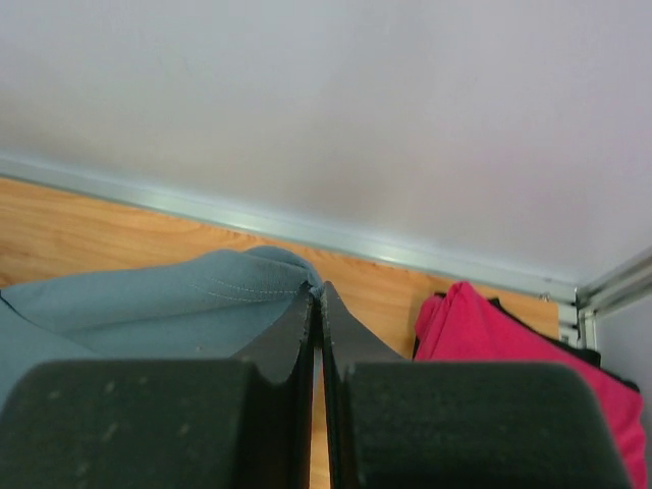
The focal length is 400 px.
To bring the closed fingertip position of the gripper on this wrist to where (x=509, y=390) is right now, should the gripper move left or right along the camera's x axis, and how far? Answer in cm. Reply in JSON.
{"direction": "right", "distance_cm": 1.7}

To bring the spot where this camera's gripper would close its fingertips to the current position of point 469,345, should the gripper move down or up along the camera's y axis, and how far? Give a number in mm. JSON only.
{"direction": "down", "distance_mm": 78}

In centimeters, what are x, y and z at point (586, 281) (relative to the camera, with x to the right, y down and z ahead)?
(33.3, 4.9, 49.1)

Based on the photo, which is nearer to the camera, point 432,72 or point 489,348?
point 432,72

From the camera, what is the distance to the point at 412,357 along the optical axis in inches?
17.35

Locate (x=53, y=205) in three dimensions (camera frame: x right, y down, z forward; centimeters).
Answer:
(-35.7, -5.0, 52.0)

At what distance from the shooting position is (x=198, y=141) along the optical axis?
16.47 inches

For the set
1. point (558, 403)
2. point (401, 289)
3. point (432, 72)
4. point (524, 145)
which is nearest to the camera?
point (558, 403)

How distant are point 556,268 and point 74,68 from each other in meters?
0.567

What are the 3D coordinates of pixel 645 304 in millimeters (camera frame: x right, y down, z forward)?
(357, 68, 429)

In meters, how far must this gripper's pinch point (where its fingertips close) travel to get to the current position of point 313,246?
0.358

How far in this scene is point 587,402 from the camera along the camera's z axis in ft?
0.104

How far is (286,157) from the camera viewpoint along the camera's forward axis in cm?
40.9

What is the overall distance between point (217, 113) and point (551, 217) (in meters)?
0.347

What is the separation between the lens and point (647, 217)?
36.6 centimetres

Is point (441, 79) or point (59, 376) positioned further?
point (441, 79)

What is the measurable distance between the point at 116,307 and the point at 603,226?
46.8 centimetres

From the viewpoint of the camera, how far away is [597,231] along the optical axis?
40.1 cm

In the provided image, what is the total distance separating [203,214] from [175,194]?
5.0 centimetres

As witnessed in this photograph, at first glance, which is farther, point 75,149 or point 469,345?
point 75,149

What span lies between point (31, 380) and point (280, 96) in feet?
1.097

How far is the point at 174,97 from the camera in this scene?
1.206ft

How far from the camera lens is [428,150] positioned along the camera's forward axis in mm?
355

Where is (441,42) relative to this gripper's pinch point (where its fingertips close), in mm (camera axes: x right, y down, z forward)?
(82, -155, 114)

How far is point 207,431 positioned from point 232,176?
0.453m

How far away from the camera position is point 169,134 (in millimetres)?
421

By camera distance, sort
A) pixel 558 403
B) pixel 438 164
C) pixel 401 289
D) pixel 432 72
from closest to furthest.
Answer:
pixel 558 403 → pixel 432 72 → pixel 438 164 → pixel 401 289
